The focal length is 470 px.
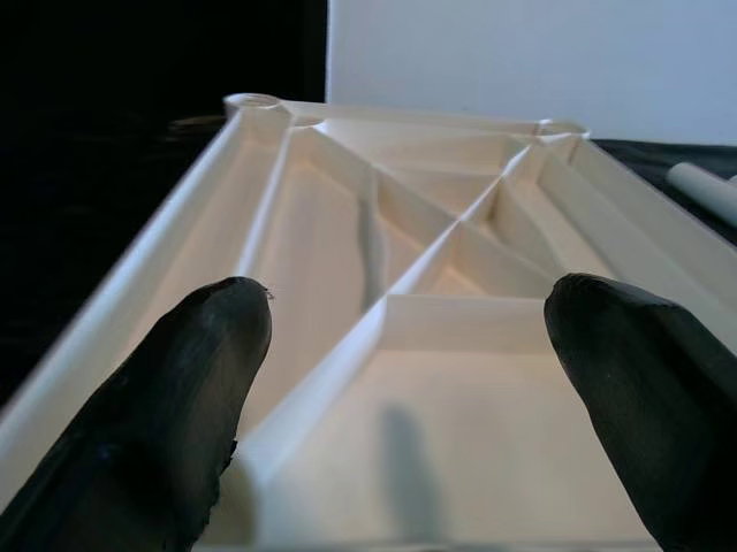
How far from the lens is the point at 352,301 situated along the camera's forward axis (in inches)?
8.30

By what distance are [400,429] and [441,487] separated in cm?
2.5

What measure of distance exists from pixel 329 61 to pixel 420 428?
0.54m

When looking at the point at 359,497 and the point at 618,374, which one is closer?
the point at 618,374

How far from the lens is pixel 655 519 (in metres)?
0.07

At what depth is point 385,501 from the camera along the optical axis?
144mm

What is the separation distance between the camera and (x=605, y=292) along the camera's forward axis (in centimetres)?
8.2

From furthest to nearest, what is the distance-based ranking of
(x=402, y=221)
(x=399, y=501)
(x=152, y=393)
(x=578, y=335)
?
1. (x=402, y=221)
2. (x=399, y=501)
3. (x=578, y=335)
4. (x=152, y=393)

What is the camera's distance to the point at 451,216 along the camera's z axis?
270 mm

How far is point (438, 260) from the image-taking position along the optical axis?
0.810 feet

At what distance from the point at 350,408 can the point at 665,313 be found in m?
0.12

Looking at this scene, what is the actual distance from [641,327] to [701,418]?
1.6 cm

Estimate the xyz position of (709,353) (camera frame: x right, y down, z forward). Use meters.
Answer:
(0.046, 0.010, 0.064)

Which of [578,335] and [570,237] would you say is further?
[570,237]

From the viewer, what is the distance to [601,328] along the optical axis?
81 mm

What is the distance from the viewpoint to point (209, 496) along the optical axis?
7.0cm

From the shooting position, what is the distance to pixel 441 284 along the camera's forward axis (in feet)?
0.79

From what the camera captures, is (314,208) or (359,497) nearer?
(359,497)

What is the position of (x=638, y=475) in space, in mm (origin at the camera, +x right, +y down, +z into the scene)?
(41, 31, 72)

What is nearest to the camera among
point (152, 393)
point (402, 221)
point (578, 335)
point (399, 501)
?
point (152, 393)

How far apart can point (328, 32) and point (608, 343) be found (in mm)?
574

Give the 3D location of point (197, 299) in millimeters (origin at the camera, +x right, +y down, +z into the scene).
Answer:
(-30, 4, 79)

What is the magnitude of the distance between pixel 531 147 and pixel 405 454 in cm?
33.1
